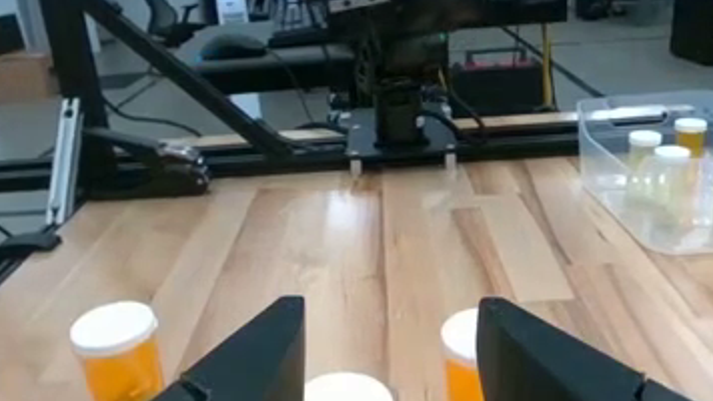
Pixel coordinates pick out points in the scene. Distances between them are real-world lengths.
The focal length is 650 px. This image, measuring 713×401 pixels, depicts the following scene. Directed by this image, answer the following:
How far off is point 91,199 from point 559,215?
0.496m

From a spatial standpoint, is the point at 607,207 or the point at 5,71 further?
the point at 5,71

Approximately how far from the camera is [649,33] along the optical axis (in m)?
4.929

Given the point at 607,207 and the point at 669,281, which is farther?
the point at 607,207

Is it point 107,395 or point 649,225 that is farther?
point 649,225

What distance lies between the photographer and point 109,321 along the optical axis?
1.139 ft

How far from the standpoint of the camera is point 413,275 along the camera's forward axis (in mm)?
506

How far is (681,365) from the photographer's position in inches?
14.92

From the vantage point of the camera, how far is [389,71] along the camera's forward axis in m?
0.705

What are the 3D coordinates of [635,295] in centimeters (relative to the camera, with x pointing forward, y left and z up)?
(45.5, -19.4, -6.6)

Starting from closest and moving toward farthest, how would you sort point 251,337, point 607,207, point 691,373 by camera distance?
point 251,337 → point 691,373 → point 607,207

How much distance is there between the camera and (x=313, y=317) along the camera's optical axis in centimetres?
46.1

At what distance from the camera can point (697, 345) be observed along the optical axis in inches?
15.60

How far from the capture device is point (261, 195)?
69.1 centimetres

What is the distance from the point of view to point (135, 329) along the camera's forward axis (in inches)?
13.42

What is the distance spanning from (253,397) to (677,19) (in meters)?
4.602

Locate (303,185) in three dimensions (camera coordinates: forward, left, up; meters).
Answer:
(0.714, 0.059, 0.016)

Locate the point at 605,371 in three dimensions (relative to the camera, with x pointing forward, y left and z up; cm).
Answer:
(7.7, -2.9, -2.0)

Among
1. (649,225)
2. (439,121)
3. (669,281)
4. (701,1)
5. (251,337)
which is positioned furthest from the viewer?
(701,1)

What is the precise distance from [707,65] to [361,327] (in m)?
4.195

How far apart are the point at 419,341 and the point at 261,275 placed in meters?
0.160

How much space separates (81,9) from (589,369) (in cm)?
73.3

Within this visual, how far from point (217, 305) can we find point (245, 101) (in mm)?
668
